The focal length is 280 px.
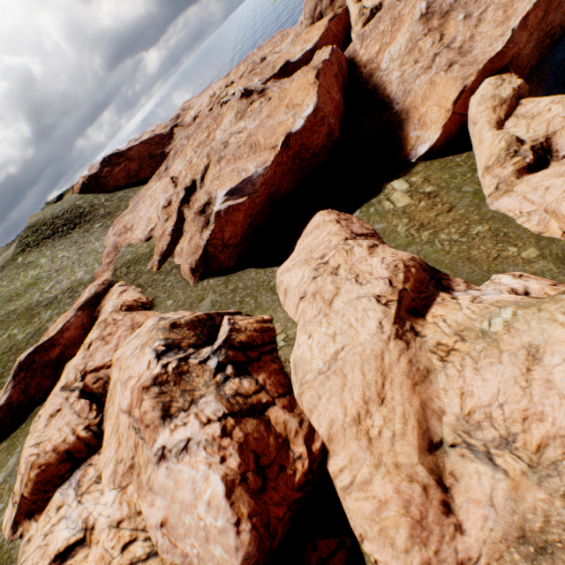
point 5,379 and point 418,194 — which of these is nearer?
point 418,194

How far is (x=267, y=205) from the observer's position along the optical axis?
3178 centimetres

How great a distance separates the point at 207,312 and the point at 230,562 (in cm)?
1375

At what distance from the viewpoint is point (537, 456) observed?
34.4 ft

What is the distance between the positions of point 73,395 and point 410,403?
23.1 meters

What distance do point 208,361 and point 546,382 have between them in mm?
15432

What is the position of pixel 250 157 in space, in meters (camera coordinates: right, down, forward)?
(-3.81, -14.76, 33.38)

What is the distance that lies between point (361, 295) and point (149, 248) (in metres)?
29.2

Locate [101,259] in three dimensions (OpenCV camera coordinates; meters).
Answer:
(-25.33, -3.27, 39.44)

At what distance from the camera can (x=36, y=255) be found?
49250mm

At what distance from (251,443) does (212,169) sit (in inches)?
1246

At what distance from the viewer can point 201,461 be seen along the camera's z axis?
12562 millimetres

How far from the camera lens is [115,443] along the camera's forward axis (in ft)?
57.8

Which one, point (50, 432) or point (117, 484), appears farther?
point (50, 432)

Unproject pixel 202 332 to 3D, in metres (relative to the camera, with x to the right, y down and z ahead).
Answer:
(-5.50, 3.43, 19.44)

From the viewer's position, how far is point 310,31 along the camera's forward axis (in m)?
55.7

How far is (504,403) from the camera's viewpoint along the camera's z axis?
11.8 metres

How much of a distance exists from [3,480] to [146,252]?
23842 mm

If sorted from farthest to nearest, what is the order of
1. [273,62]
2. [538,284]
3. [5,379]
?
[273,62] → [5,379] → [538,284]

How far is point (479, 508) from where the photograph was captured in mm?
11008

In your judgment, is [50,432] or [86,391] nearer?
[50,432]

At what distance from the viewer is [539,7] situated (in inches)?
995

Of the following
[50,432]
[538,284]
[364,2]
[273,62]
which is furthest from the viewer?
[273,62]
